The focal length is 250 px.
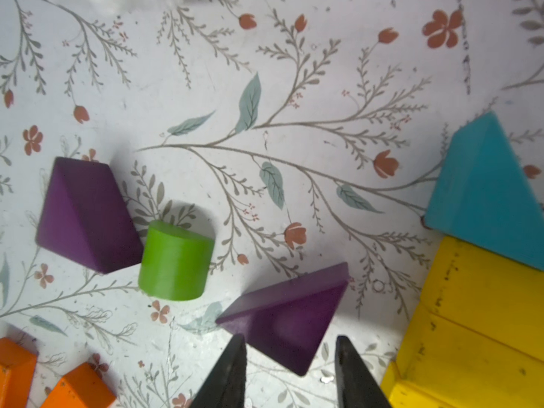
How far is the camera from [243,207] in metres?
0.134

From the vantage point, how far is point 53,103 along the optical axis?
0.166m

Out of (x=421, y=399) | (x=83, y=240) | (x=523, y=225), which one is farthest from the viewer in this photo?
(x=83, y=240)

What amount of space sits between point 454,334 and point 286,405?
0.088 metres

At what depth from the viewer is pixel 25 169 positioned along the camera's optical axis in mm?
172

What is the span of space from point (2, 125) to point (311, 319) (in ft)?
0.734

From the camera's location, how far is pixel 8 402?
0.533 feet

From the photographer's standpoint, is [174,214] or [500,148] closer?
[500,148]

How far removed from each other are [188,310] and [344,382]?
0.095 m

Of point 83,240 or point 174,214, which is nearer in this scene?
point 83,240

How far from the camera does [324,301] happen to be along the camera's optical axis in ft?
0.327

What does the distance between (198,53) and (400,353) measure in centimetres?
17.3

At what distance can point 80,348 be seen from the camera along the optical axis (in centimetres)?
16.2

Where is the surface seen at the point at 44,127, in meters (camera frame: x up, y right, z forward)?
(0.044, -0.140, 0.168)

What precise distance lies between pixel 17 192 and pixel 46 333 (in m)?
0.086

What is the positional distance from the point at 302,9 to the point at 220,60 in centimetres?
4.8

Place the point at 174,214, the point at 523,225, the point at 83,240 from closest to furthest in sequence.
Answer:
the point at 523,225, the point at 83,240, the point at 174,214

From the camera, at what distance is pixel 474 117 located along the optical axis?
105 mm

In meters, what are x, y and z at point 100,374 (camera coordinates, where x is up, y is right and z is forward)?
(-0.096, -0.102, 0.158)

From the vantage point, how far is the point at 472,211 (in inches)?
3.17

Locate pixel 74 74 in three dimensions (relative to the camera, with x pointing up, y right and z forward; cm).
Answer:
(7.2, -11.8, 16.2)

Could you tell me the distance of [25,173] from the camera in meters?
0.172

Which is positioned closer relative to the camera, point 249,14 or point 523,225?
point 523,225
